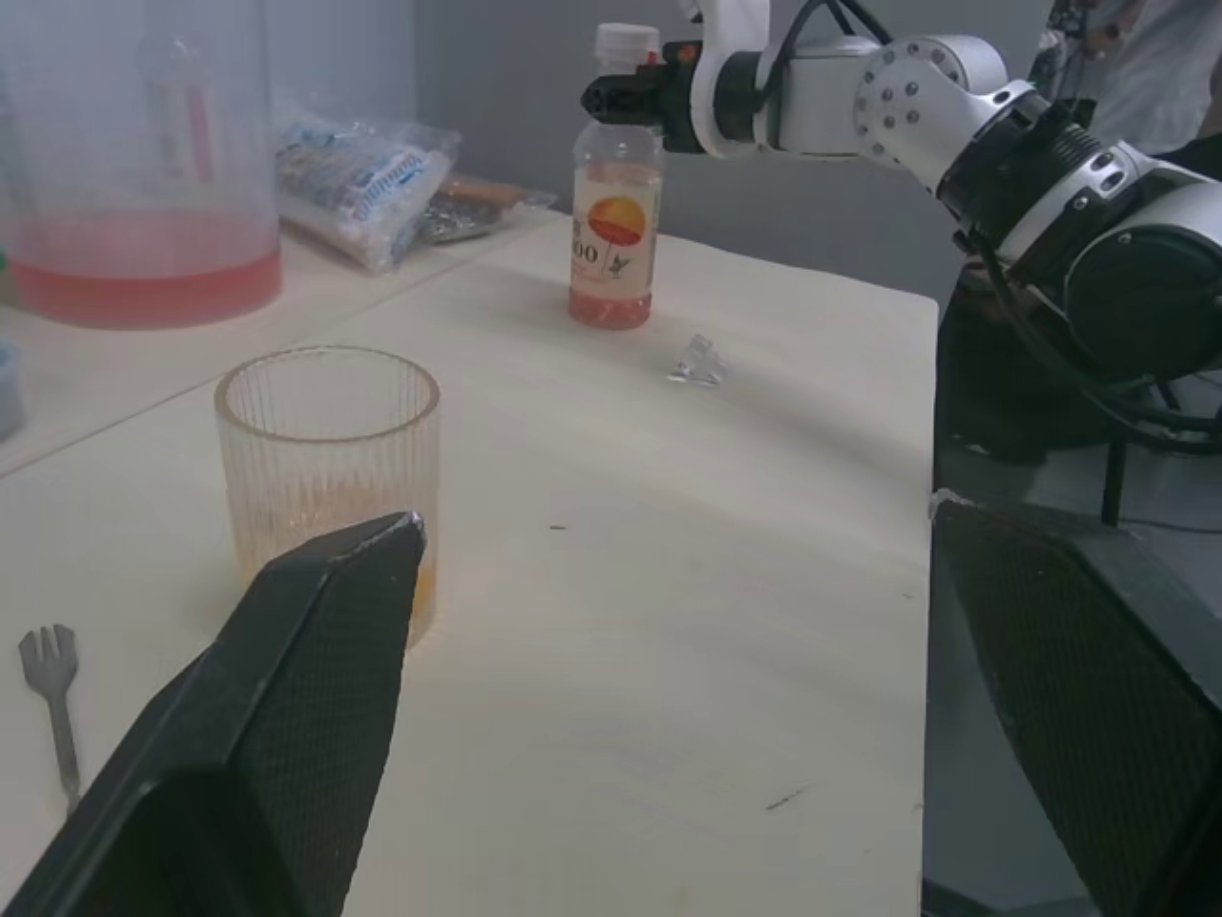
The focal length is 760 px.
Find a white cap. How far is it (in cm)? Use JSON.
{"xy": [621, 46], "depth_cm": 47.1}
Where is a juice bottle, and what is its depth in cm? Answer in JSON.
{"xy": [617, 191], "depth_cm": 51.0}
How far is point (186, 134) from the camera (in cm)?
43.6
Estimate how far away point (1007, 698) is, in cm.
8.1
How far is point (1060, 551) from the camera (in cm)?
7.4
